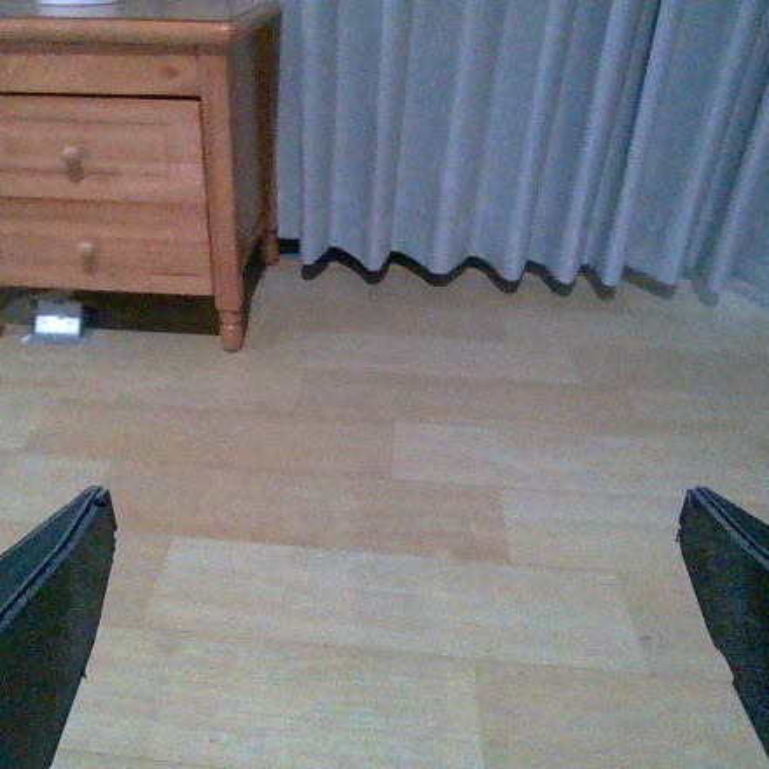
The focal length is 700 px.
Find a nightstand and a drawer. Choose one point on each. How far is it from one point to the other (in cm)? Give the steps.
Nightstand: at (100, 135), depth ≈ 95.5 cm
Drawer: at (18, 147), depth ≈ 97.2 cm
Gap in the image plane ≈ 12.3 cm
Depth gap = 97.2 - 95.5 = 1.7 cm
Total distance = √(gap in the image plane² + depth gap²) = √(12.3² + 1.7²) = 12.4 cm
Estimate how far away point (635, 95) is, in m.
1.15
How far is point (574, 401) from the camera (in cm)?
106.7
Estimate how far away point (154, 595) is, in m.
0.75
